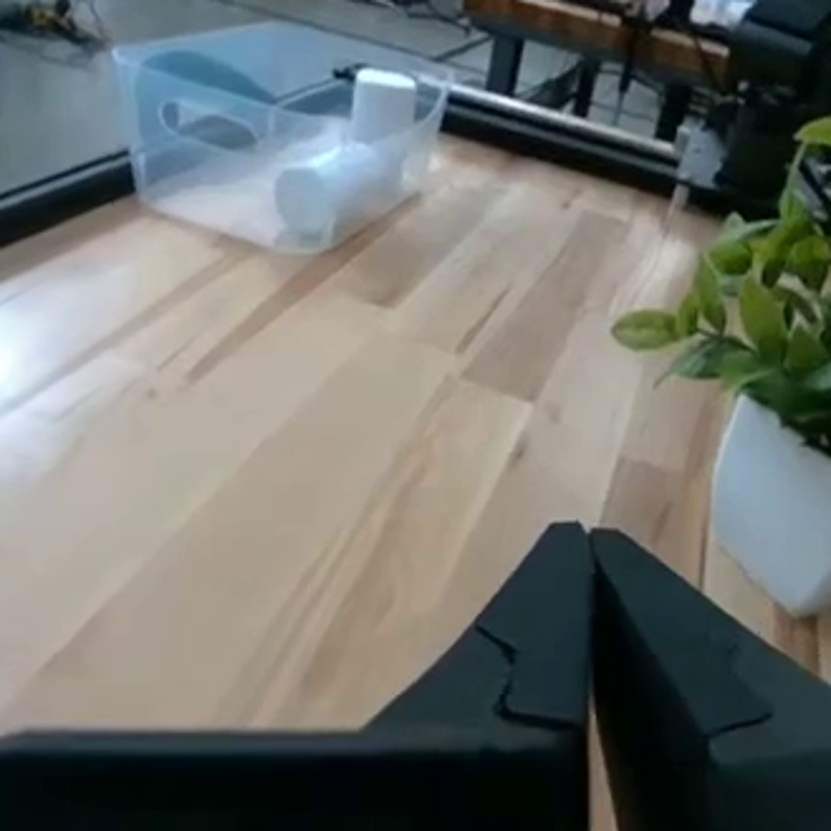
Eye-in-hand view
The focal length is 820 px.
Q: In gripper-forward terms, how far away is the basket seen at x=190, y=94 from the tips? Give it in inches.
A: Still 15.2 in.
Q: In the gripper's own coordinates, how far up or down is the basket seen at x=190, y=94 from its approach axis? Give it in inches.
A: You'd move 3.0 in up.
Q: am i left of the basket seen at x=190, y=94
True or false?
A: False.
